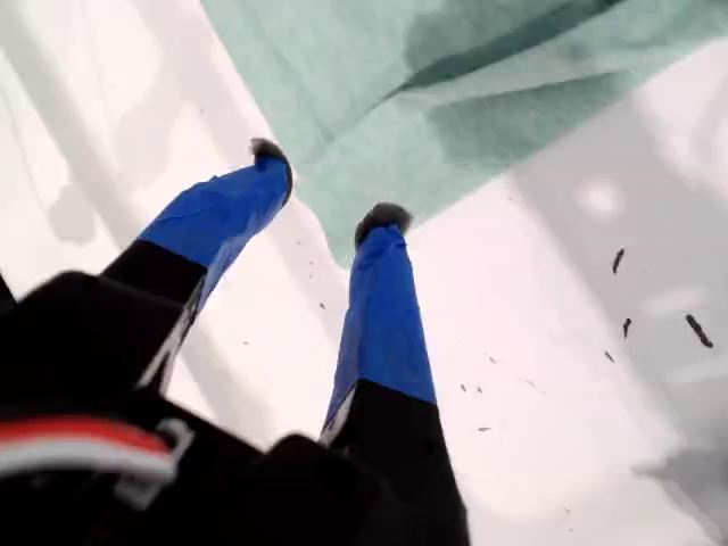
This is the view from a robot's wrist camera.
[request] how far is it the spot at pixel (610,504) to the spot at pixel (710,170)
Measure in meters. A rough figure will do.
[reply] I'd say 0.17 m.
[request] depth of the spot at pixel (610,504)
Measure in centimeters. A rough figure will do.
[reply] Roughly 29 cm.
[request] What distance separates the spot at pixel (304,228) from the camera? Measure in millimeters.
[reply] Maybe 342 mm.
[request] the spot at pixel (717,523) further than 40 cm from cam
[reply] No
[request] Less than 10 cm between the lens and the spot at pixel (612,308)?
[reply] No
